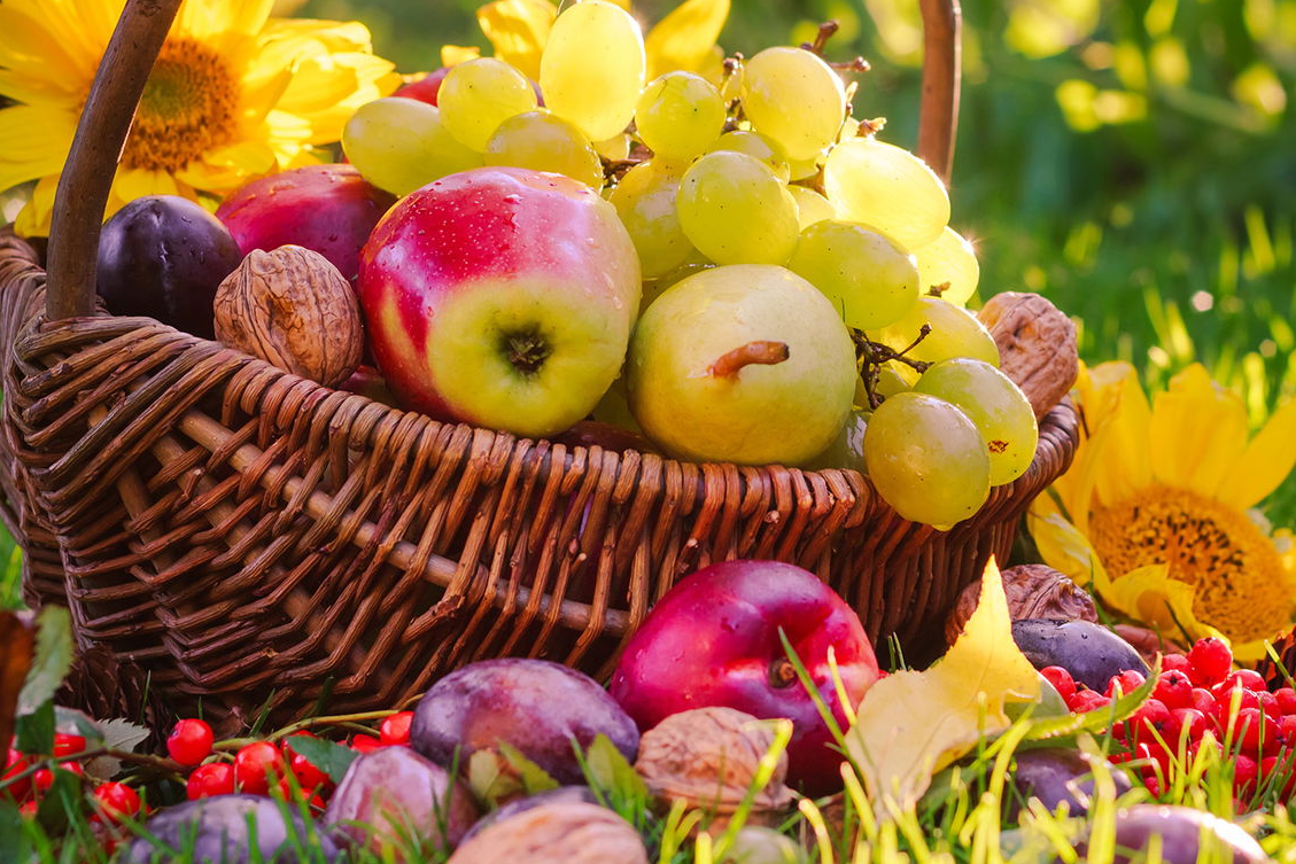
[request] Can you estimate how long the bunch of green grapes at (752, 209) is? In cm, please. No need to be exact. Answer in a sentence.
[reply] The length of the bunch of green grapes at (752, 209) is about 17 centimetres.
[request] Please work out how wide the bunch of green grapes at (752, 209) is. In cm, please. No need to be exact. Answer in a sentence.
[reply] The real-world width of the bunch of green grapes at (752, 209) is close to 11 centimetres.
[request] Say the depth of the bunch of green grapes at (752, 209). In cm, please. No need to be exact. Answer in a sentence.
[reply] The bunch of green grapes at (752, 209) sits 57 centimetres from the camera.
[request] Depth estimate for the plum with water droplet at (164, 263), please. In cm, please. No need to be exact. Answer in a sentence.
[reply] The plum with water droplet at (164, 263) sits 57 centimetres from the camera.
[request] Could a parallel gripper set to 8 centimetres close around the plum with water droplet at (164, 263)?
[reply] yes
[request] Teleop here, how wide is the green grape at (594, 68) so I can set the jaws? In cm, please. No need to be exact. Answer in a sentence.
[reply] To fit around the green grape at (594, 68), the fingers should spread 3 centimetres.
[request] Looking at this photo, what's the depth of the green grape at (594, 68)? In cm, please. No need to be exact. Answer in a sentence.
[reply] The depth of the green grape at (594, 68) is 59 centimetres.
